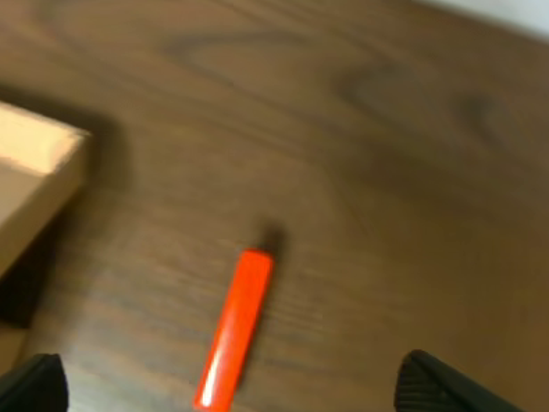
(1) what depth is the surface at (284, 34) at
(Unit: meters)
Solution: 0.348 meters.
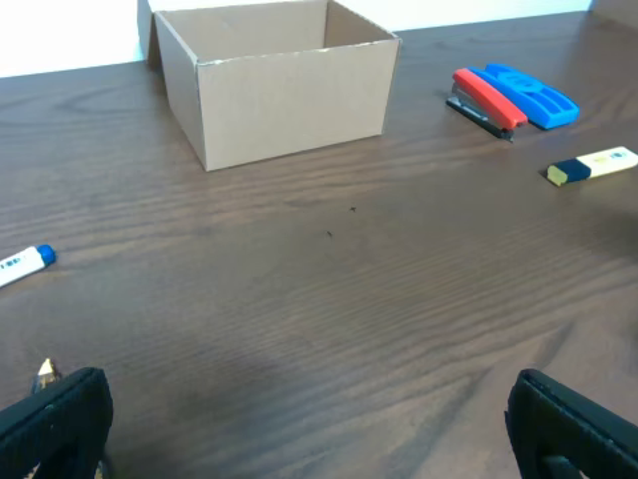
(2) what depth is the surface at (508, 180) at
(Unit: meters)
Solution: 0.419 meters.
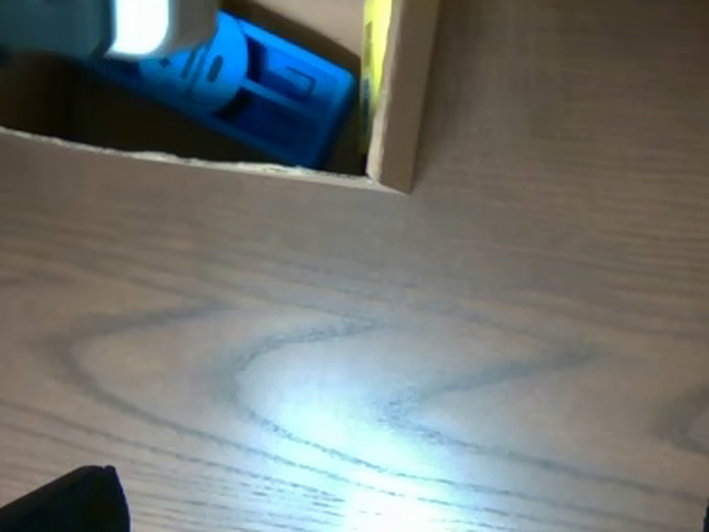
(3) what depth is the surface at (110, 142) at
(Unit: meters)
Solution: 0.341 meters.
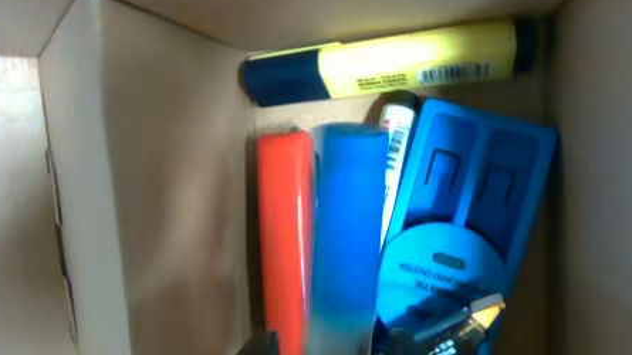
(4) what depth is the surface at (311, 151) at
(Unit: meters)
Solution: 0.195 meters.
